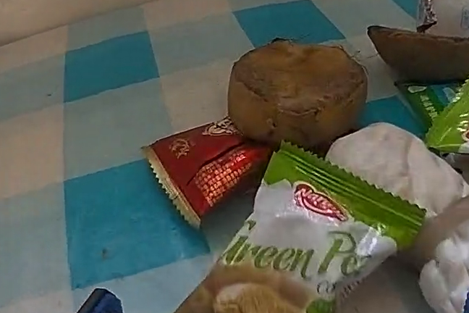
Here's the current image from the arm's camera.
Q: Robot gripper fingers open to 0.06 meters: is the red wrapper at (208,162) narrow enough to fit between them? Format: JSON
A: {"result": true}
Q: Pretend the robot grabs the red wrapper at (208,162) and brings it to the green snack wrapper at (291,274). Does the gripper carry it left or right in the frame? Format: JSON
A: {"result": "right"}
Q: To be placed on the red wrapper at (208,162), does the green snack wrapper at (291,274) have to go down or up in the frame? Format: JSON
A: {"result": "up"}
